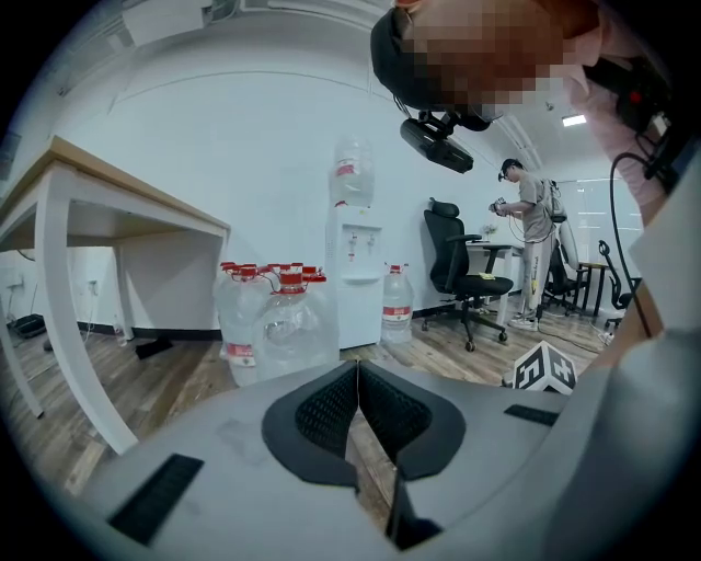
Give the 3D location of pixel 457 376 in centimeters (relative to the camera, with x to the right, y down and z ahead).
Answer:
(50.2, 47.6, 66.2)

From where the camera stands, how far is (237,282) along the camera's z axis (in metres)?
0.520

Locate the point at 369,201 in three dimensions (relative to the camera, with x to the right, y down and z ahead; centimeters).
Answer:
(9.8, -49.1, 98.4)

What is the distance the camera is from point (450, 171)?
1438mm

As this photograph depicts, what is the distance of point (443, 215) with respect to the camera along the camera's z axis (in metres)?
1.328

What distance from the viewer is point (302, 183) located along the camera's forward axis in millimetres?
957

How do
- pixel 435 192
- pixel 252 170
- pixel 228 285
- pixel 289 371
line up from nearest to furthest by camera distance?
pixel 289 371
pixel 228 285
pixel 252 170
pixel 435 192

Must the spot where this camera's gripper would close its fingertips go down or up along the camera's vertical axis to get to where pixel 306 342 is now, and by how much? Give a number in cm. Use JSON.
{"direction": "down", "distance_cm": 9.7}

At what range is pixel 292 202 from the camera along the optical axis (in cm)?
95.4

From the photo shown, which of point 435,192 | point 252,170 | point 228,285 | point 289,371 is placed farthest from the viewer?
point 435,192

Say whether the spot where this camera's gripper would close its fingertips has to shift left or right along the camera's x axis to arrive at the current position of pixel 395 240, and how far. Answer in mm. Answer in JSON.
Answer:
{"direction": "right", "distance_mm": 320}

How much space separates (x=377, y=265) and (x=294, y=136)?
1044mm

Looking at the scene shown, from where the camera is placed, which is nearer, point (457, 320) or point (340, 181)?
point (340, 181)

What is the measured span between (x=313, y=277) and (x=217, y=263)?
0.690m

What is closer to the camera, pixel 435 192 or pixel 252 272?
pixel 252 272

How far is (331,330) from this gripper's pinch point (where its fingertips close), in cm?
36.2

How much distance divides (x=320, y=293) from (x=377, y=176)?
1.012 metres

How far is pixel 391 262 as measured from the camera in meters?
1.270

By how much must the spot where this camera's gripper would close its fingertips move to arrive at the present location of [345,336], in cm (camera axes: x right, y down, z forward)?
(-5.7, 27.8, 80.0)

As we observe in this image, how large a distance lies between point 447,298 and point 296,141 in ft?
6.251

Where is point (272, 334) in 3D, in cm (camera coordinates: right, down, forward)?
(-18.4, 12.6, 33.9)

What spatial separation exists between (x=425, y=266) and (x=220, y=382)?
161.9cm

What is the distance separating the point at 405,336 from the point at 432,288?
2.137 ft

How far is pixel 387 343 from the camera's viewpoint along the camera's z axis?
3.363 ft

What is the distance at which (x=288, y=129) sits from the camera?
2.810 ft

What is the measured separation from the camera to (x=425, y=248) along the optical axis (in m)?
1.391

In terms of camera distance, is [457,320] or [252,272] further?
[457,320]
